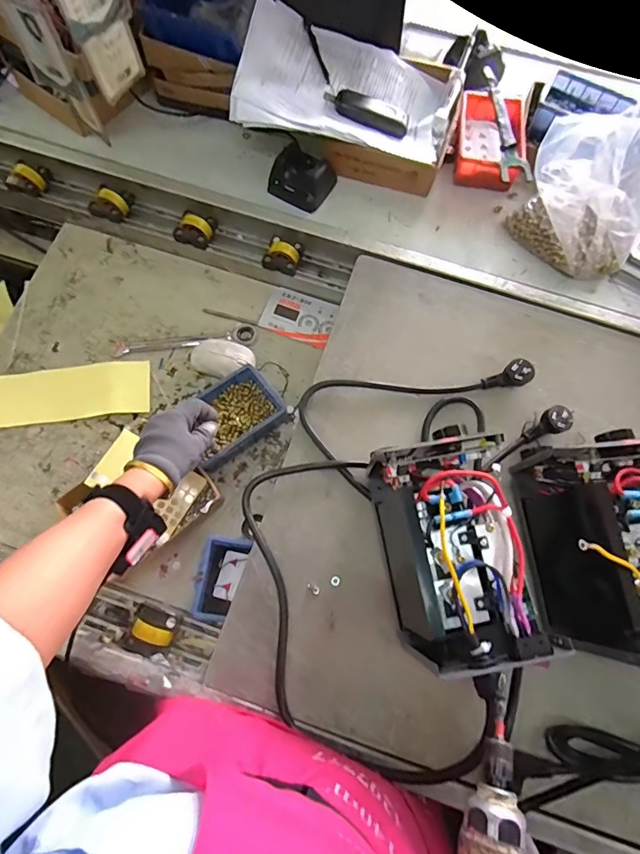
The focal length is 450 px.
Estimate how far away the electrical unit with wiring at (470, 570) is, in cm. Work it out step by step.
Endpoints: (436, 439), (497, 672)
Real size ≈ 24.5 cm
Size in the image = √((497 − 436)² + (672 − 439)²) = 241 px
Depth = focal length × real size / size in the image = 450 × 24.5 / 241 = 45.7 cm
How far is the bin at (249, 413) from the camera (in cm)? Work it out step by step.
Endpoints: (200, 466), (286, 406)
Real size ≈ 14.8 cm
Size in the image = √((286 − 200)² + (466 − 406)²) = 105 px
Depth = focal length × real size / size in the image = 450 × 14.8 / 105 = 63.4 cm
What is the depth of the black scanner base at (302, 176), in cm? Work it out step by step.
Endpoints: (274, 161), (327, 198)
Real size ≈ 9.7 cm
Size in the image = √((327 − 274)² + (198 − 161)²) = 65 px
Depth = focal length × real size / size in the image = 450 × 9.7 / 65 = 67.2 cm
